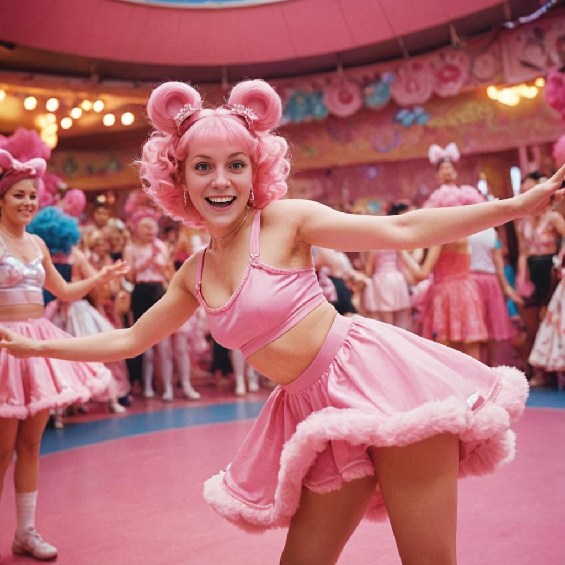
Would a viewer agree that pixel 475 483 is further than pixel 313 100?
No

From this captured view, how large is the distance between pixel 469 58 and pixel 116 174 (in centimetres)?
611

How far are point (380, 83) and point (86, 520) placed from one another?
24.4ft

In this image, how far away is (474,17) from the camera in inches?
323

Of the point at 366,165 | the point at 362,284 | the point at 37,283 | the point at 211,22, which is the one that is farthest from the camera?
the point at 366,165

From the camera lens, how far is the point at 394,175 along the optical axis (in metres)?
10.5

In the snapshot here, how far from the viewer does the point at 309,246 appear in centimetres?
177

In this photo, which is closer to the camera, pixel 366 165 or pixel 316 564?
pixel 316 564

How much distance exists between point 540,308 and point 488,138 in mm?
3554

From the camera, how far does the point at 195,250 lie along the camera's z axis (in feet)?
24.1

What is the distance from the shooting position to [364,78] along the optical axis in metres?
9.32

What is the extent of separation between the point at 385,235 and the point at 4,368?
202 cm

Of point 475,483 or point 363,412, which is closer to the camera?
point 363,412

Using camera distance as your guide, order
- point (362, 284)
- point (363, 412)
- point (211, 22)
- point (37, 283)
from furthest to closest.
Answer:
1. point (211, 22)
2. point (362, 284)
3. point (37, 283)
4. point (363, 412)

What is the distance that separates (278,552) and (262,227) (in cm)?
157

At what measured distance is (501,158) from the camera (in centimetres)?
1021

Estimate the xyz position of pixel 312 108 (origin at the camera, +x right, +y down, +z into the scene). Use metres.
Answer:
(0.43, -2.47, 9.54)

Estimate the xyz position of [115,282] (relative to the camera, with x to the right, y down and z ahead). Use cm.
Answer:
(-170, 0, 680)

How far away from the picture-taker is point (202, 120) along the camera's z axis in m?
1.75

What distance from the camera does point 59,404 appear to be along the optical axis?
288cm

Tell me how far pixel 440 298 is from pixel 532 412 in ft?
4.47

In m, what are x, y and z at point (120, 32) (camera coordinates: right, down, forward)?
(-1.95, -3.01, 8.07)

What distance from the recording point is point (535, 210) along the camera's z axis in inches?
58.7
